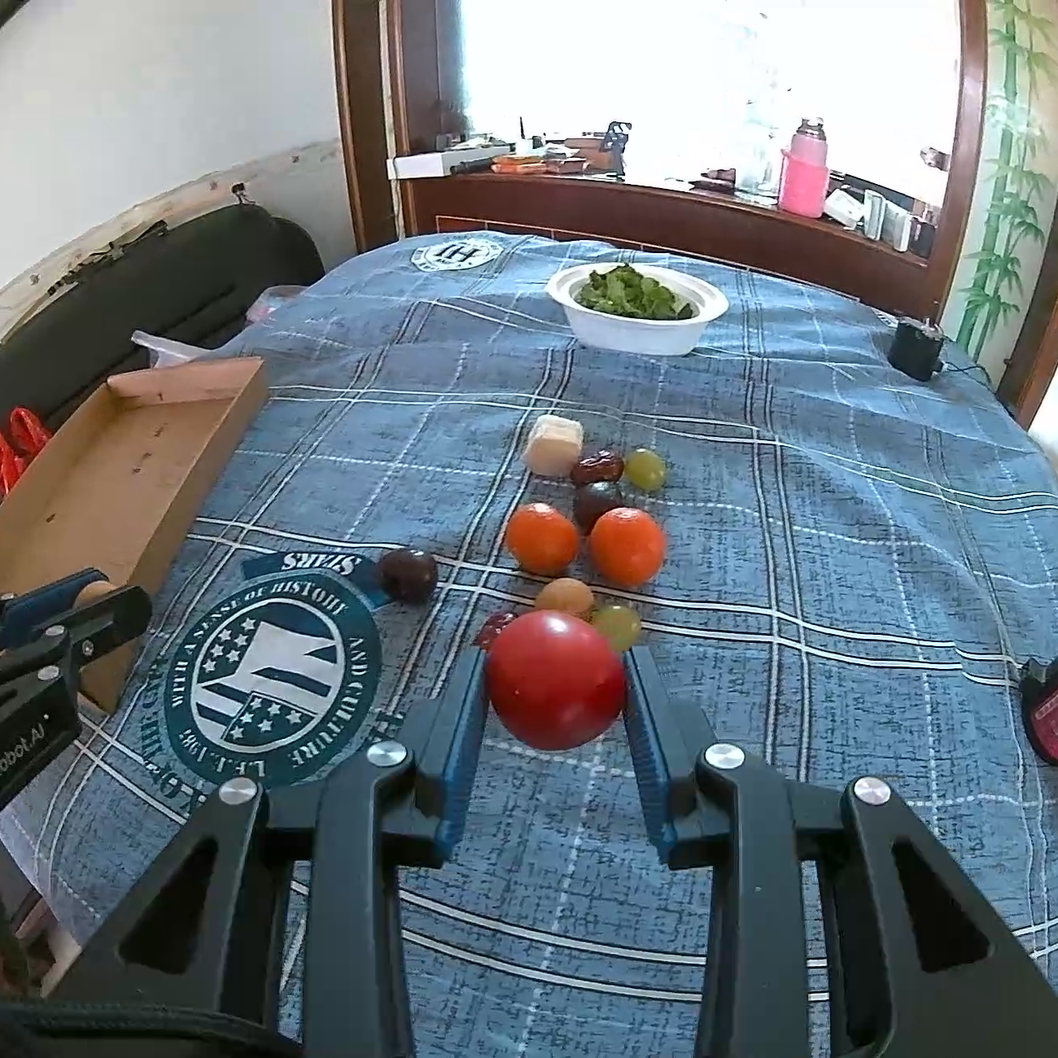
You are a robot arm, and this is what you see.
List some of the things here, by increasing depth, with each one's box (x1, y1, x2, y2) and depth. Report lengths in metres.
green grape: [591, 605, 642, 653], 0.201 m
dark purple grape: [378, 548, 438, 604], 0.218 m
dark purple grape: [573, 481, 627, 535], 0.248 m
dark purple grape: [570, 449, 624, 487], 0.273 m
green grape: [623, 448, 667, 492], 0.274 m
beige cube: [523, 414, 584, 478], 0.276 m
white bowl: [546, 263, 728, 356], 0.360 m
green lettuce: [574, 264, 697, 321], 0.372 m
pink bottle: [778, 119, 829, 218], 0.569 m

